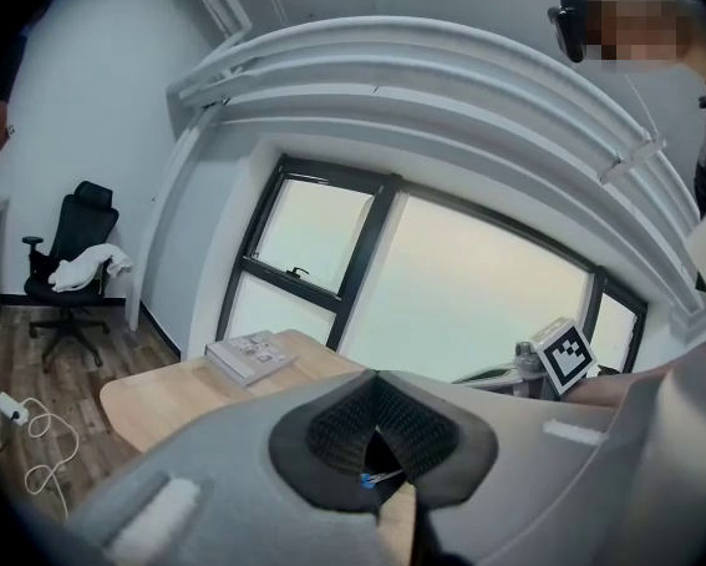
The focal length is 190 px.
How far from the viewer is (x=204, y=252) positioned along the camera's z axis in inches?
43.27

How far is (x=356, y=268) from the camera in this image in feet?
3.64

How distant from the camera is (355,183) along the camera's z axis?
1.16 meters

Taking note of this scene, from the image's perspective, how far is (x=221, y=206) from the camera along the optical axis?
3.576ft

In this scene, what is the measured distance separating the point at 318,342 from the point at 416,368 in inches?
25.66

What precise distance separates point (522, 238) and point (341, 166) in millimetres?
1325

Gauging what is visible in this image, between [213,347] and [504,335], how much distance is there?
1.44 meters

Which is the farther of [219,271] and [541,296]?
[219,271]

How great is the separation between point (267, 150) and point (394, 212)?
40.64 inches

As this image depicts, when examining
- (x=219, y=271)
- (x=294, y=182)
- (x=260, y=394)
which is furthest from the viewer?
(x=294, y=182)

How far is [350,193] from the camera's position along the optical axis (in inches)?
48.07

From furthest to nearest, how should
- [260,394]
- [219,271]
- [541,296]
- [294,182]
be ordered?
[294,182] → [219,271] → [541,296] → [260,394]

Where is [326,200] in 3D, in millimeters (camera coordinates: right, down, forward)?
(-192, -586, 1271)

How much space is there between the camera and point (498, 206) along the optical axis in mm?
875

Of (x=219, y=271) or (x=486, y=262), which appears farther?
(x=219, y=271)

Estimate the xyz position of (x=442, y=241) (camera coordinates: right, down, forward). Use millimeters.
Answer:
(558, -264, 1079)

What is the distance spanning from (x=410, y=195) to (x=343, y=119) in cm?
64.2

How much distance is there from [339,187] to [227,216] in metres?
0.78

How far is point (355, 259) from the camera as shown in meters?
1.12

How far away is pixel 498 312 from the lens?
966mm

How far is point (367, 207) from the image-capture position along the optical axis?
1177 millimetres

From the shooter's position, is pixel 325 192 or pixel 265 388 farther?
pixel 325 192

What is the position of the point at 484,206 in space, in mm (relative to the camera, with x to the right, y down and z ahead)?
(811, -482, 954)
